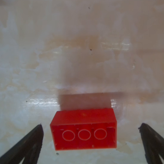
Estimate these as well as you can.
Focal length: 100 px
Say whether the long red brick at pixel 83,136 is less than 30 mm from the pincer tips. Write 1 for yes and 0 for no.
1

